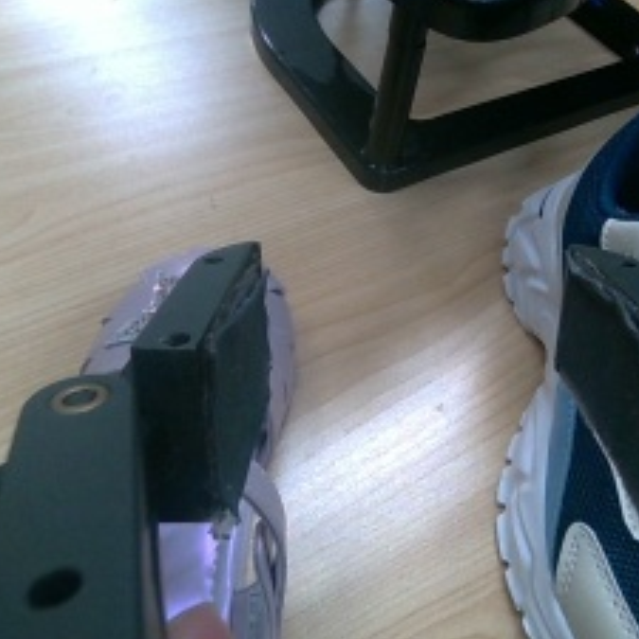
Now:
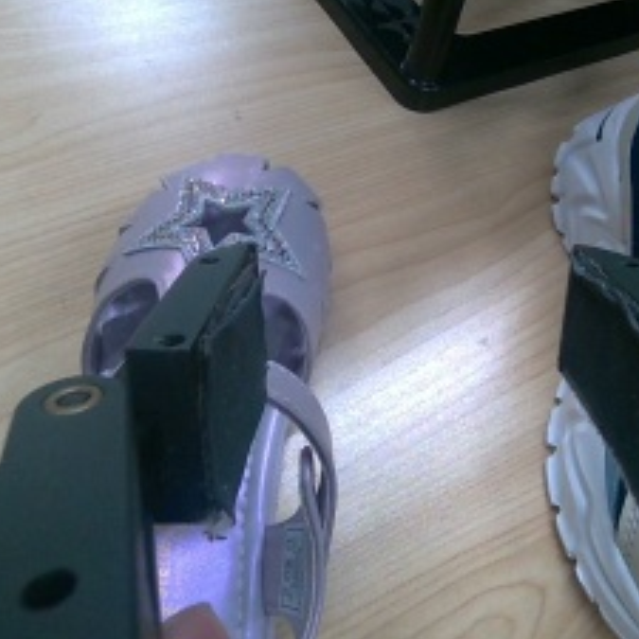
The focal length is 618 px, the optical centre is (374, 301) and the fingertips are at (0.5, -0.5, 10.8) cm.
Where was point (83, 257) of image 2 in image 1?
[71, 343]
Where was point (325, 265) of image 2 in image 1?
[287, 347]
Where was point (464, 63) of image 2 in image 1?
[419, 146]
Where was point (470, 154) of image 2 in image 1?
[427, 230]
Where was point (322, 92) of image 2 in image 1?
[290, 178]
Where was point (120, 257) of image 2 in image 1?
[101, 349]
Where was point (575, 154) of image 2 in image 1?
[521, 229]
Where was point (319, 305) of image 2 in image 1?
[282, 386]
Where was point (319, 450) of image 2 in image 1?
[270, 525]
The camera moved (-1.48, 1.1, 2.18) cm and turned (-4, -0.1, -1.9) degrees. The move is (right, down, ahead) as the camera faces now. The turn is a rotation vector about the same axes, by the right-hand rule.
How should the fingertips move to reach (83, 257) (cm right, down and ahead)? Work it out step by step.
In image 1: (71, 343)
Lens distortion: small
Without the rotation = (71, 343) rotated by (4, 0.1, 1.9) degrees = (72, 290)
Shift in y = 290 - 257 = 33 px
Pixels from centre = 290 - 301 = -11 px
Depth = (focal length × move down - pixels from centre × move ahead) / shift = (618 × 1.1 - (-11) × 2.18) / 33 = (679.8 - (-23.98)) / 33 = 703.78 / 33 = 21.3 cm
Right of the camera = (x - centre x) × depth / focal length = (83 - 374) × 21.3 / 618 = -10.0 cm
Down from the camera = (y - centre y) × depth / focal length = (257 - 301) × 21.3 / 618 = -1.5 cm
From the fingertips = (right, down, depth) - fingertips = (-10.0, -1.5, 21.3) - (0.5, -0.5, 10.8) = (-10.5, -1.0, 10.5) cm
Is that point where the fingertips would close? no
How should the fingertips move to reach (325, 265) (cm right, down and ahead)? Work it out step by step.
In image 1: (287, 347)
Lens distortion: small
Without the rotation = (287, 347) rotated by (4, 0.1, 1.9) degrees = (288, 301)
Shift in x = 288 - 325 = -37 px
Pixels from centre = 288 - 374 = -86 px
Depth = (focal length × move right - pixels from centre × move ahead) / shift = (618 × (-1.48) - (-86) × 2.18) / (-37) = (-914.64 - (-187.48)) / (-37) = -727.16 / (-37) = 19.7 cm
Right of the camera = (x - centre x) × depth / focal length = (325 - 374) × 19.7 / 618 = -1.6 cm
Down from the camera = (y - centre y) × depth / focal length = (265 - 301) × 19.7 / 618 = -1.1 cm
From the fingertips = (right, down, depth) - fingertips = (-1.6, -1.1, 19.7) - (0.5, -0.5, 10.8) = (-2.1, -0.6, 8.9) cm
Is that point where the fingertips would close? no
